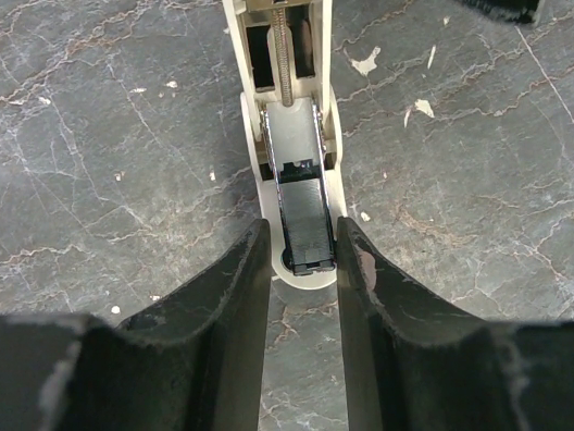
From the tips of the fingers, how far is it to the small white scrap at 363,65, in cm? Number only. 5.8
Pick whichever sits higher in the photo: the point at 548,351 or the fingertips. the fingertips
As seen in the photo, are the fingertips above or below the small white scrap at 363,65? below
